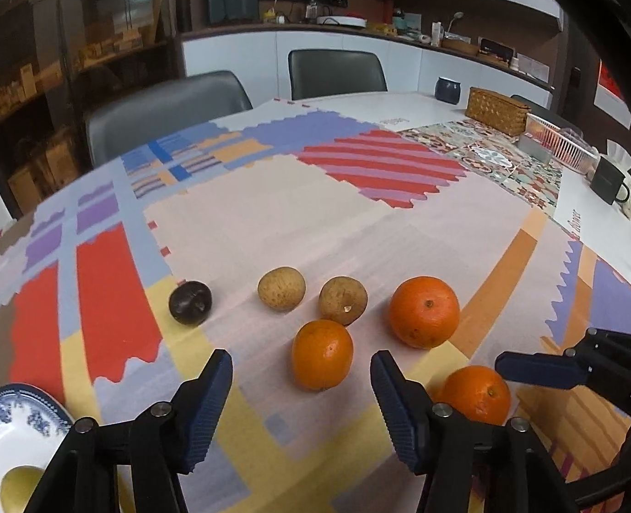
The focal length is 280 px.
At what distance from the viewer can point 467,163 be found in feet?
1.19

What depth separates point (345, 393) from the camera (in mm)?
132

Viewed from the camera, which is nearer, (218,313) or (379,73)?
(218,313)

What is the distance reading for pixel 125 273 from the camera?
190mm

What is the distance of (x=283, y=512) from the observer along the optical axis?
85mm

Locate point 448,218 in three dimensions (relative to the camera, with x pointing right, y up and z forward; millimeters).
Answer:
(128, 39, 249)

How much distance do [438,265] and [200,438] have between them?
7.61 inches

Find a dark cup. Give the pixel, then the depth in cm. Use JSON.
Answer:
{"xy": [449, 90], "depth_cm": 74.5}

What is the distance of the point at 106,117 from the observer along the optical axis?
38.9 cm

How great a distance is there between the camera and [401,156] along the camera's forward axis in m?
0.35

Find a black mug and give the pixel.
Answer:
[609,182]

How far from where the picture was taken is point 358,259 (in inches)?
8.03

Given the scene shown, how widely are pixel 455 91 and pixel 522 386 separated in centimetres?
94.9

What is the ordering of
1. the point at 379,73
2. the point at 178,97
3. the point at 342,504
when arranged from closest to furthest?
1. the point at 342,504
2. the point at 178,97
3. the point at 379,73

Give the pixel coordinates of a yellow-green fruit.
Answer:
[21, 492]

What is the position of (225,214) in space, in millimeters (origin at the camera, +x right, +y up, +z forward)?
(-81, 39, 245)

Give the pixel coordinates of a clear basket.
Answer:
[561,144]

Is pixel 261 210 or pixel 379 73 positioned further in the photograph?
pixel 379 73

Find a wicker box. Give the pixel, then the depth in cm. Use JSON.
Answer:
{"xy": [498, 111], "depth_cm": 56.7}

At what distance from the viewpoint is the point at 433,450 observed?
0.192 ft

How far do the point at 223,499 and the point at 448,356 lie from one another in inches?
5.70

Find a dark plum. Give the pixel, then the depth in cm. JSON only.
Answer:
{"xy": [190, 302], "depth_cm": 14.9}

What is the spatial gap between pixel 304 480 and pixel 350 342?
7.1 cm
